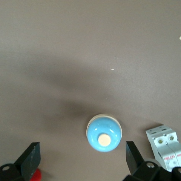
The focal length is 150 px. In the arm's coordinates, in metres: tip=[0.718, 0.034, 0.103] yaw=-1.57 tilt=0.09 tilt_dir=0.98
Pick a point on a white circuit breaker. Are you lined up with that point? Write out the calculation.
White circuit breaker: pixel (167, 149)
Where the gripper would land: (90, 121)
Error right in the picture ≈ 0.117 m
Error up in the picture ≈ -0.031 m
Picture right, in the arm's axes = (cos(yaw), sin(yaw)) = (cos(-1.57), sin(-1.57)) = (0.001, -1.000)
Picture up, in the arm's axes = (-sin(yaw), cos(yaw)) = (1.000, 0.001)
Move = error right × picture right + error up × picture up = 0.117 × (0.001, -1.000) + (-0.031) × (1.000, 0.001) = (-0.031, -0.117) m
Target = tip + move = (0.718, 0.034) + (-0.031, -0.117) = (0.687, -0.083) m
Length of the move = √((-0.031)² + (-0.117)²) = 0.121 m
Lined up (within 0.02 m)? 0.121 ≥ 0.02, so no
